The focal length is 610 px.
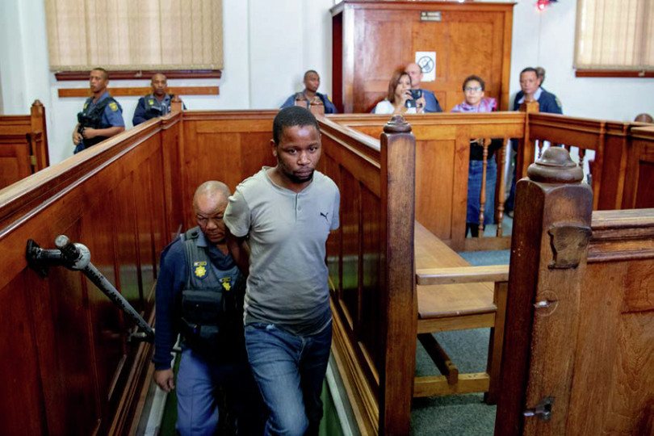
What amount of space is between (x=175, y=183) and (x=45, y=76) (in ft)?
10.9

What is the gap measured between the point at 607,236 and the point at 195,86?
6.36 m

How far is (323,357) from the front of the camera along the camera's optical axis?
208 cm

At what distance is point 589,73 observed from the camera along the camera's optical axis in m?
7.32

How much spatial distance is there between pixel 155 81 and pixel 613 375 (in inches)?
230

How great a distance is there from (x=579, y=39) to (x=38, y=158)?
6.04 meters

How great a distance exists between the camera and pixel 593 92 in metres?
7.39

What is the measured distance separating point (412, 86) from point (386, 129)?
416 cm

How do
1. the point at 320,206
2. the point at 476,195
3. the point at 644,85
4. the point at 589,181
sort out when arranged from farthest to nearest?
the point at 644,85 → the point at 476,195 → the point at 589,181 → the point at 320,206

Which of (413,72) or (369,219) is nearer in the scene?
(369,219)

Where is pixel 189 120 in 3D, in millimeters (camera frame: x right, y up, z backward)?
(-1072, 757, -4723)

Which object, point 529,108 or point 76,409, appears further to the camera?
point 529,108

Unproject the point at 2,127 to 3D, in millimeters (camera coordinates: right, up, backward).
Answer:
(-2390, 664, -4473)

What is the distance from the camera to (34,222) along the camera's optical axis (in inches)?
52.4

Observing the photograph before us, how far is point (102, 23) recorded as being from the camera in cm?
668

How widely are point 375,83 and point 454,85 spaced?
0.88 m

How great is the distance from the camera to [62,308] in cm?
154

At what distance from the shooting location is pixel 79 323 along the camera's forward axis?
67.2 inches

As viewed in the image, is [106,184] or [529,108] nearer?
[106,184]

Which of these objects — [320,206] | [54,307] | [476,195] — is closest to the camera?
[54,307]

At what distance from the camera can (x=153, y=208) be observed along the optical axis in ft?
10.8

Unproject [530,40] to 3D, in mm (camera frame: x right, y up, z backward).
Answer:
(2396, 2082, -7129)

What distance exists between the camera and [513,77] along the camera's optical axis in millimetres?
7102
